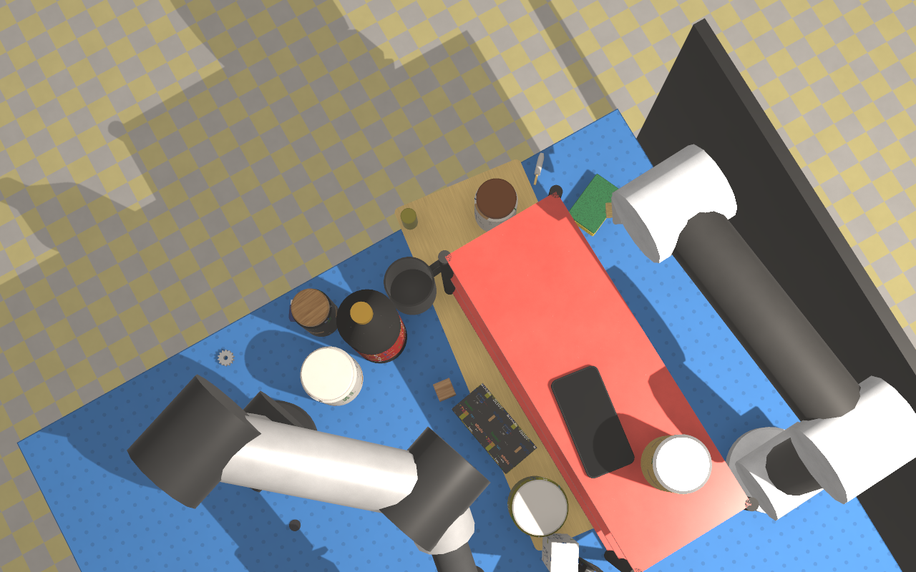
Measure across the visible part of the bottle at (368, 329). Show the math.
Physical span ≈ 8.3 cm
Endpoints: (352, 347), (393, 305)
Apparent span = sqrt((393 - 352)^2 + (347 - 305)^2) = 59 px
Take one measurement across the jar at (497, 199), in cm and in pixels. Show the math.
Physical span ≈ 7.2 cm
Endpoints: (474, 213), (514, 190)
Apparent span = sqrt((514 - 474)^2 + (213 - 190)^2) = 46 px
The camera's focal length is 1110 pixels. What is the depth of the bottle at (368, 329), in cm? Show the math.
Depth = focal length * physical span / apparent span = 1110 * 8.3 / 59 = 156.2 cm
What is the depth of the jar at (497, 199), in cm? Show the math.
Depth = focal length * physical span / apparent span = 1110 * 7.2 / 46 = 173.7 cm
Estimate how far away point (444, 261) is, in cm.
153.6
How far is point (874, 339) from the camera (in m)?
1.66
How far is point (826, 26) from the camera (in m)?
2.52
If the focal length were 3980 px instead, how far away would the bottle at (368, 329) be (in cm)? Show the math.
Depth = focal length * physical span / apparent span = 3980 * 8.3 / 59 = 559.9 cm
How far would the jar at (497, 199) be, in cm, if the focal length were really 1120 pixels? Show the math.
Depth = focal length * physical span / apparent span = 1120 * 7.2 / 46 = 175.3 cm
